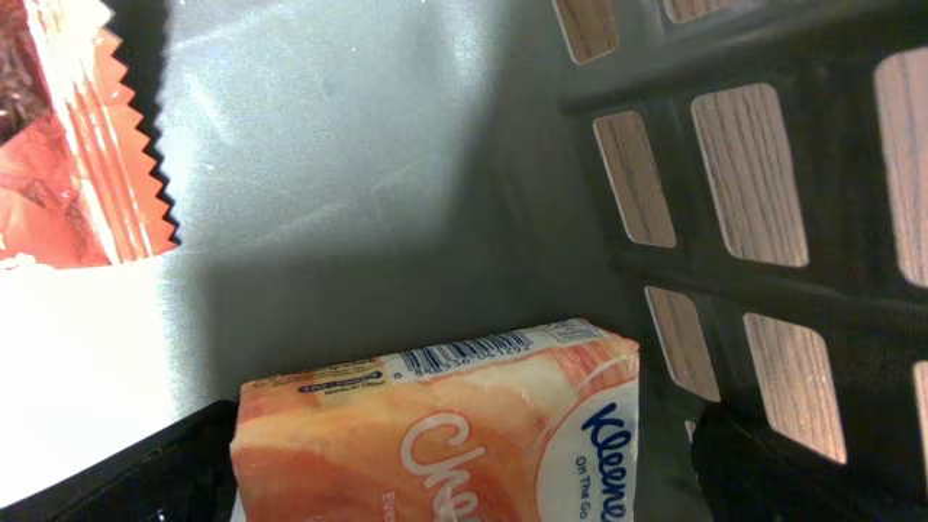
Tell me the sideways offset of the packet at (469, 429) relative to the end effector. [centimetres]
right by 0.1 centimeters
